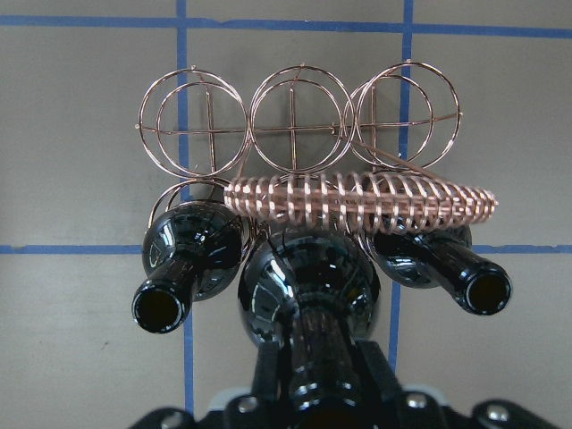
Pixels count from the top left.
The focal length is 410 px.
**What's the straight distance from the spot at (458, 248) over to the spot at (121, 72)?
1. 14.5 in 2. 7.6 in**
1

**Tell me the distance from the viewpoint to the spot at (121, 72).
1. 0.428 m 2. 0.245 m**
1

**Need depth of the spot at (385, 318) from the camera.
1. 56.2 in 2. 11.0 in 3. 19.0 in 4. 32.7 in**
3

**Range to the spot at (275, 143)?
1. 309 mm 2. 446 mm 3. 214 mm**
2

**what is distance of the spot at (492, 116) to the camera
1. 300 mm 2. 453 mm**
2

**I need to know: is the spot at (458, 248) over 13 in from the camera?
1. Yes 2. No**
2

